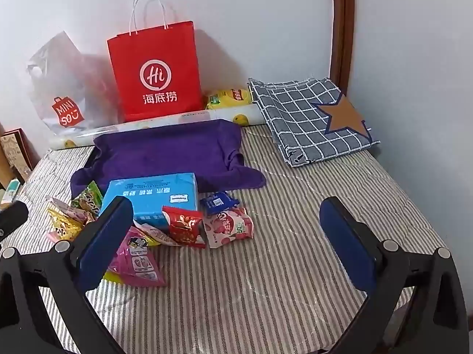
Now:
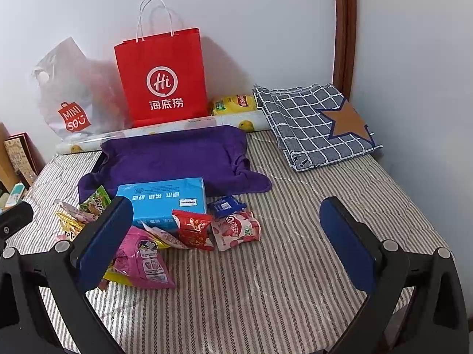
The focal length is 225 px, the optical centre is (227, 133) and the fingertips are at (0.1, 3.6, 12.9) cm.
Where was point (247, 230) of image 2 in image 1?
[239, 227]
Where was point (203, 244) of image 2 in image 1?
[194, 241]
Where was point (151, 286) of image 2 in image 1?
[141, 284]
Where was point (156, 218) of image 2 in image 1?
[146, 214]
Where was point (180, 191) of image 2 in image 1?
[171, 187]
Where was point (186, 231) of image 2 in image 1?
[176, 228]
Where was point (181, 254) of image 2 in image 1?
[172, 252]
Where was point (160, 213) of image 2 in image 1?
[151, 209]
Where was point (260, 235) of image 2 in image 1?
[252, 232]
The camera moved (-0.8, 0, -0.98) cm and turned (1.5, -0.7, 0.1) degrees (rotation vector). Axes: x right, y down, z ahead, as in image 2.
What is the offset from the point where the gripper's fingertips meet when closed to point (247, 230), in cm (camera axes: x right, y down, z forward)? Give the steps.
In image 1: (239, 227)
Lens distortion: small
With the camera's turn undone = (239, 227) rotated by (-1.5, 0.7, -0.1) degrees = (242, 234)
Parallax in x = 242 − 247 = -5 px, too small to triangulate
Depth ≈ 31.7 cm
Right of the camera ≈ 3.0 cm
Down from the camera ≈ 14.8 cm
Offset = (right, down, depth) − fingertips = (3.0, 14.8, 31.7) − (0.1, 3.6, 12.9) = (2.9, 11.2, 18.8) cm
Between the fingers? no
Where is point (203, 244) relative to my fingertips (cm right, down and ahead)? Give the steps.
In image 1: (194, 241)
Lens distortion: too large to triangulate
Depth ≈ 29.7 cm
Right of the camera ≈ -3.5 cm
Down from the camera ≈ 16.2 cm
Offset = (right, down, depth) − fingertips = (-3.5, 16.2, 29.7) − (0.1, 3.6, 12.9) = (-3.6, 12.6, 16.8) cm
Between the fingers? no
